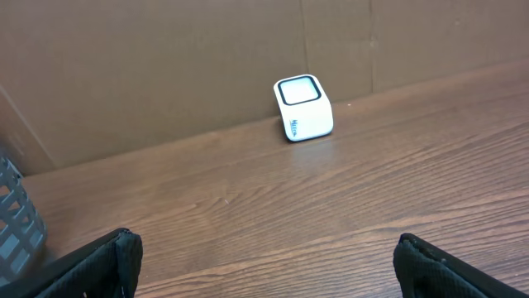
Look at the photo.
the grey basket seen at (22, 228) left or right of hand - Left
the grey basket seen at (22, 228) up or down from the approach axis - Down
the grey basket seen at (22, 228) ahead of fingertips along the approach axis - 16 cm
